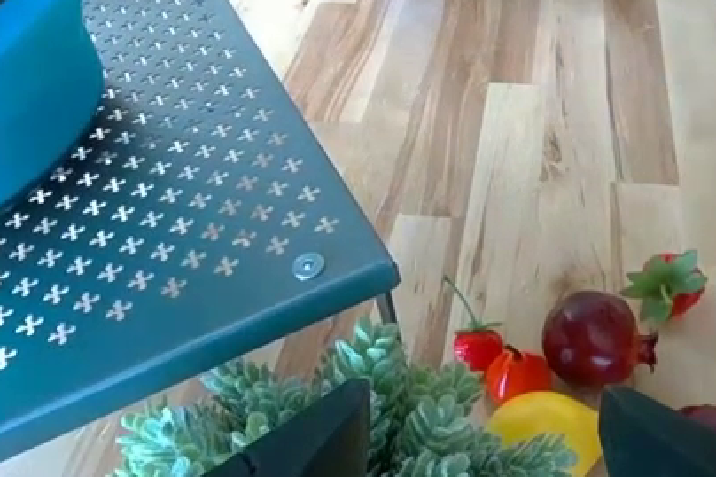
width of the dark red pomegranate located at column 594, row 346? -> 5.8 centimetres wide.
Estimate how far from the lens the dark red pomegranate located at column 594, row 346 is. -> I'd estimate 27.3 centimetres.
Estimate the distance from the camera to the strawberry located at column 669, row 284. -> It's about 30.5 centimetres away.
